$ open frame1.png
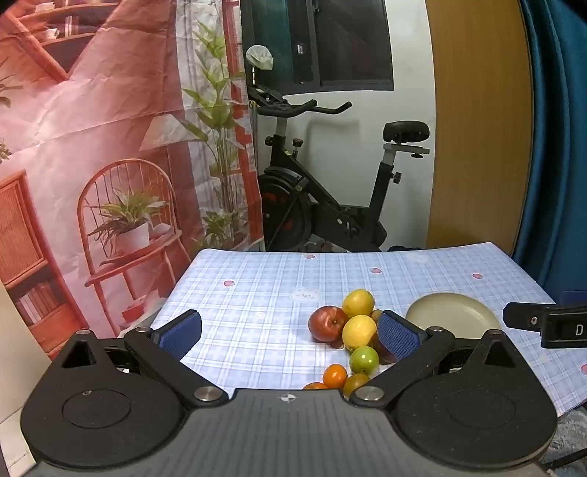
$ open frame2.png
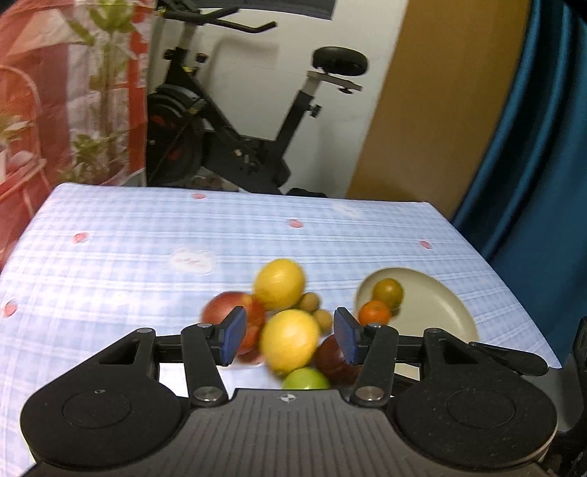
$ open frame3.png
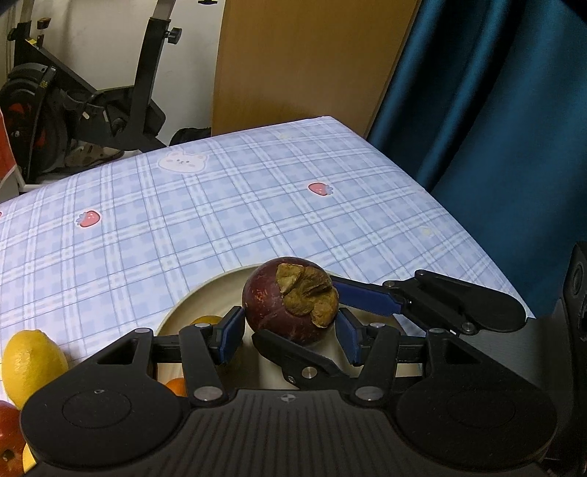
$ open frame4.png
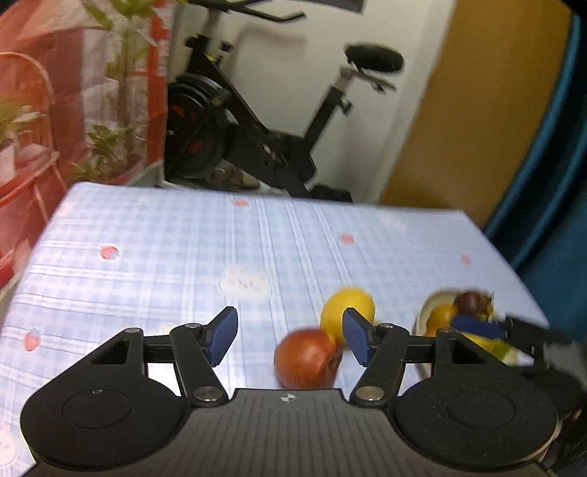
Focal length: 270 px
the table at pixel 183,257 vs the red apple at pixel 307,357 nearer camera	The red apple.
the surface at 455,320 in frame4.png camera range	0.22 metres.
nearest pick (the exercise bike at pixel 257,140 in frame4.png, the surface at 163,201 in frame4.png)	The surface at 163,201 in frame4.png.
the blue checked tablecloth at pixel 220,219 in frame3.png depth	0.26 metres.
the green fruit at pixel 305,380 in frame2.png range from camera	0.21 metres.
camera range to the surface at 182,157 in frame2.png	1.13 metres.
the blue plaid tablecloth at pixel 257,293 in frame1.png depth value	0.60 metres.
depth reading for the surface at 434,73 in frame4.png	0.45 metres.
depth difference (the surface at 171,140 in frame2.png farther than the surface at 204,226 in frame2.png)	0.65 metres.
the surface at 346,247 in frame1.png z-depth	1.40 metres.
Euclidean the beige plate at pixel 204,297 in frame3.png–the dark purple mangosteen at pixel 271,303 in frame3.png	0.07 metres.
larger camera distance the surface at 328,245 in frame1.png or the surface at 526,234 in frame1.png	The surface at 328,245 in frame1.png.
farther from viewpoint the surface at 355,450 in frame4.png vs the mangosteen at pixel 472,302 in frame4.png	The mangosteen at pixel 472,302 in frame4.png.
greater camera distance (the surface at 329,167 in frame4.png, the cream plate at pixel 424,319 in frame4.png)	The surface at 329,167 in frame4.png.
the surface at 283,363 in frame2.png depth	0.23 metres.
